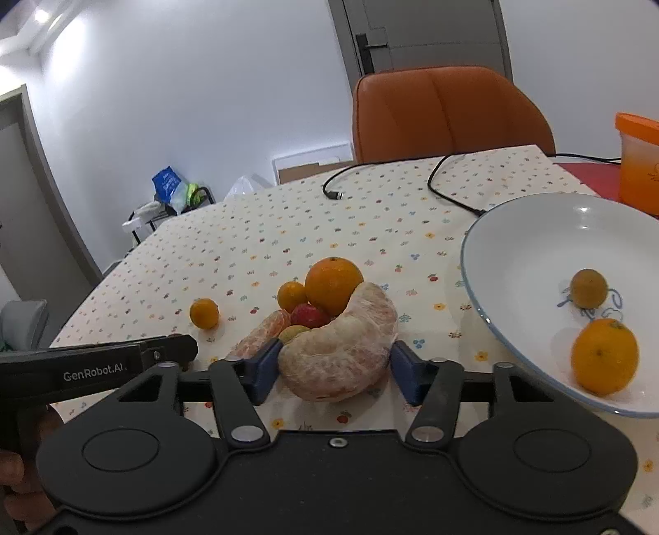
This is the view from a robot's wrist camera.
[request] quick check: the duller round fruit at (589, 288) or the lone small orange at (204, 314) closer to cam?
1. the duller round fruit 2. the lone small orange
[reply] 1
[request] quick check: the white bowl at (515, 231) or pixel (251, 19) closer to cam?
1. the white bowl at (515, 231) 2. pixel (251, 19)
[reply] 1
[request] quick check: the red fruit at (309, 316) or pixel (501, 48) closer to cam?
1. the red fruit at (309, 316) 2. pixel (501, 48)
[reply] 1
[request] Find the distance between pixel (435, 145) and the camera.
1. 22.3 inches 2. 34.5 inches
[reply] 1
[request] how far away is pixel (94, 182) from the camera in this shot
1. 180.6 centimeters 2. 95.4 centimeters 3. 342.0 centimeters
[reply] 1
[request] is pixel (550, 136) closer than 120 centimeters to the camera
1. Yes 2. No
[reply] 1
